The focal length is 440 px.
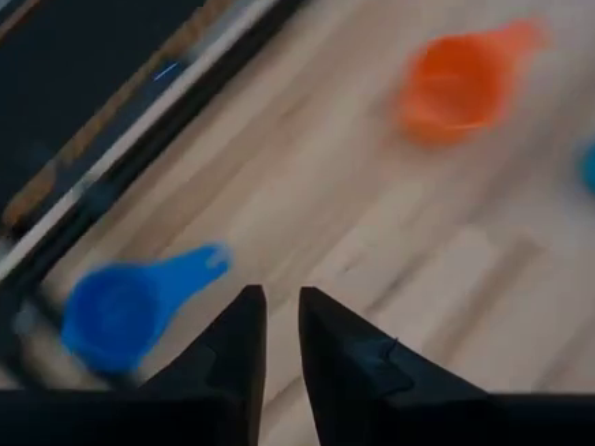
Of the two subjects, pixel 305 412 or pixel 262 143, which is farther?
pixel 262 143

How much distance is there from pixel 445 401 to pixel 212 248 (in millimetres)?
321

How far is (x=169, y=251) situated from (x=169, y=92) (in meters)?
0.15

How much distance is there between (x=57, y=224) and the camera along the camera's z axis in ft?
1.25

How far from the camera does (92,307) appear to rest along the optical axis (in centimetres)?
33.9

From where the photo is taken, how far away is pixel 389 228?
41.2 centimetres

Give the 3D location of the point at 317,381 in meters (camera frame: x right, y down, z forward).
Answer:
(0.004, 0.032, 0.090)

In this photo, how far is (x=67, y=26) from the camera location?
4.320 feet

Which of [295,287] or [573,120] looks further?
[573,120]

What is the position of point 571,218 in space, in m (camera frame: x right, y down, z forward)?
(0.243, -0.003, 0.422)

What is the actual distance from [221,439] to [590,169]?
0.47 metres

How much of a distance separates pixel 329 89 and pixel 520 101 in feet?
0.59

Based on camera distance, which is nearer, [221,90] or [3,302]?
[3,302]

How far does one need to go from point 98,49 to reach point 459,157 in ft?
4.12

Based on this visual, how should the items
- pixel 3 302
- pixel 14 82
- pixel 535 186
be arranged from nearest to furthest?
pixel 3 302 < pixel 535 186 < pixel 14 82

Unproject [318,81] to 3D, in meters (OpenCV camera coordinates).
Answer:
(0.019, -0.137, 0.434)

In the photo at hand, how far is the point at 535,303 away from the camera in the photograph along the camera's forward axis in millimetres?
407

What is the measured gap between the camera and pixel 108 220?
39.9 centimetres

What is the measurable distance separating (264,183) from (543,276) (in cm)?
26.2

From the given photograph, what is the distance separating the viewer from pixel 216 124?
0.42 meters

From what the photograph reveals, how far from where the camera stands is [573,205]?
1.392 feet

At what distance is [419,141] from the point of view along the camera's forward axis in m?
0.42

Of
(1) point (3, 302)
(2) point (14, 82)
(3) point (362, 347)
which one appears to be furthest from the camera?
(2) point (14, 82)
